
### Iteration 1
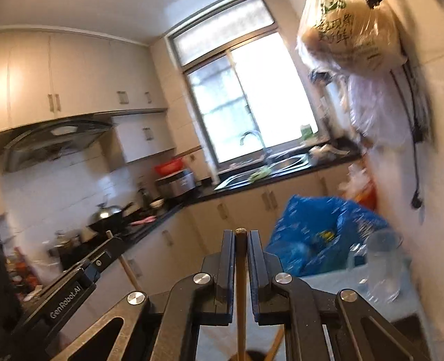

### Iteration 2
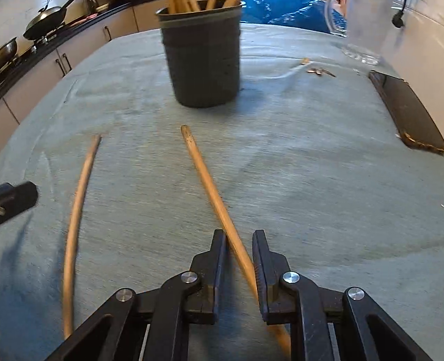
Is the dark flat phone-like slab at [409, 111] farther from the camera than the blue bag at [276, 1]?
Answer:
No
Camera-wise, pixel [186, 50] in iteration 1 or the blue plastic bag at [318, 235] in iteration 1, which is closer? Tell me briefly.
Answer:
The blue plastic bag at [318, 235] in iteration 1 is nearer.
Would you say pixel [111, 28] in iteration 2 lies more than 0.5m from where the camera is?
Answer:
Yes
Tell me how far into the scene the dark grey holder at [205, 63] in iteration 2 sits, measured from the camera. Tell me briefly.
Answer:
That's 0.16m.
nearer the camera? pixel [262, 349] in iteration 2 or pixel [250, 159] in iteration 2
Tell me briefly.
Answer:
Pixel [262, 349] in iteration 2 is closest.
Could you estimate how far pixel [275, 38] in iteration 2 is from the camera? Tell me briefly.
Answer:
Looks like 0.32m.
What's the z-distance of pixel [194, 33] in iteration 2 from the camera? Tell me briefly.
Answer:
The camera is 0.14m from pixel [194, 33] in iteration 2.
